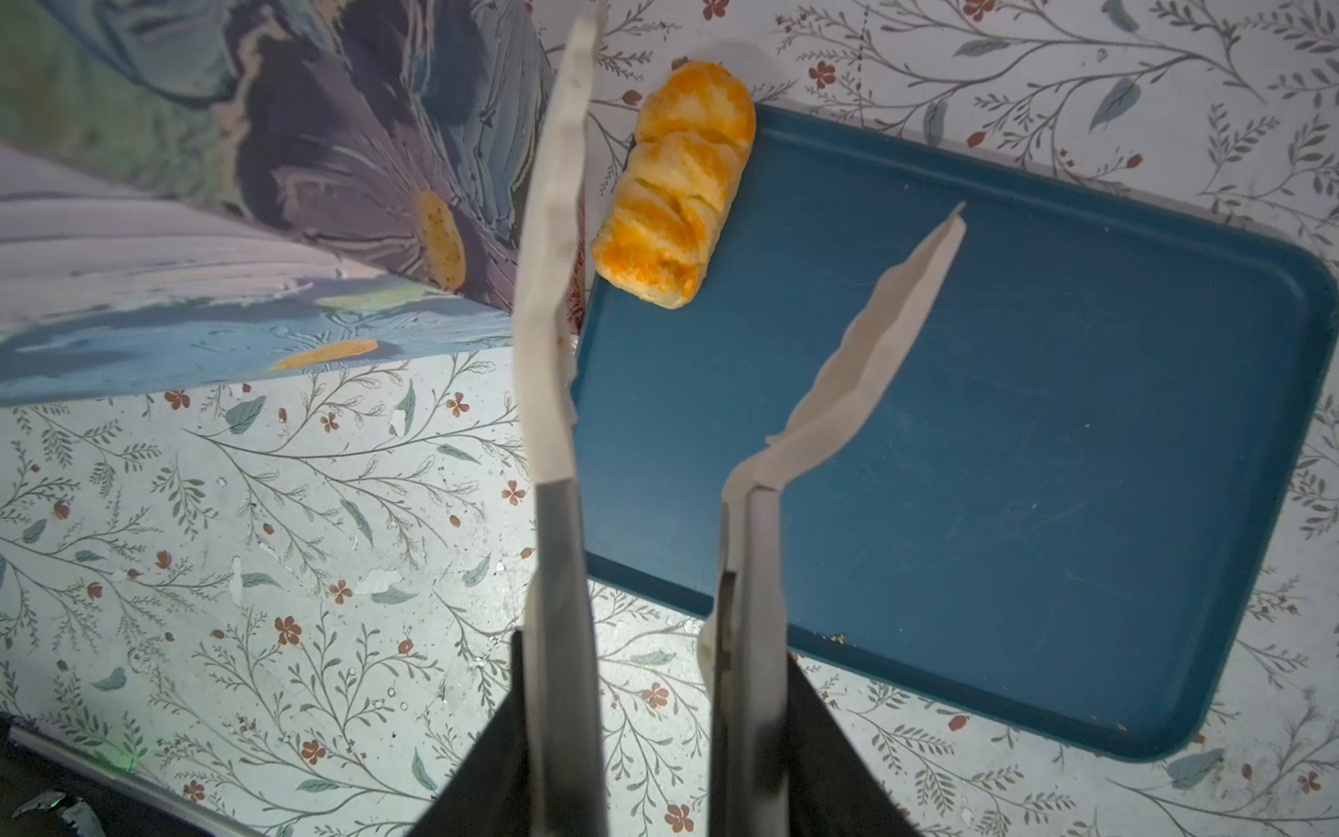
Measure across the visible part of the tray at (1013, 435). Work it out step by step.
Real span ≈ 27.4 cm
Edge pixels: (848, 668), (1014, 171)
Span in pixels = √((1014 - 848)² + (668 - 171)²) = 524 px
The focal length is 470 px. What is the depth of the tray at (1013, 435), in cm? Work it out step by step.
Depth = focal length × real span / span in pixels = 470 × 27.4 / 524 = 24.6 cm
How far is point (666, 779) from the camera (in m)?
0.290
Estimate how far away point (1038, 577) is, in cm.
26.1
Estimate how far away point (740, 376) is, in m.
0.272
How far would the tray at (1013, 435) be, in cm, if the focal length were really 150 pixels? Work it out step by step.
Depth = focal length × real span / span in pixels = 150 × 27.4 / 524 = 7.8 cm
